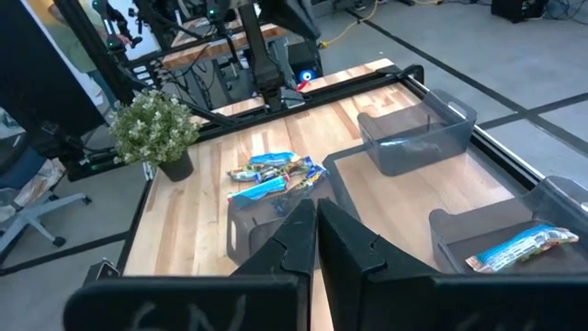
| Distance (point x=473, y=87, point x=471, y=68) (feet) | 1.1 |
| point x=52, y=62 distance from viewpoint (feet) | 9.1 |
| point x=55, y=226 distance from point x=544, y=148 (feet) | 10.3 |
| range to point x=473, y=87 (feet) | 7.3 |
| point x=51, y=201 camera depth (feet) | 7.0 |
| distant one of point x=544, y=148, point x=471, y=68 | point x=471, y=68 |
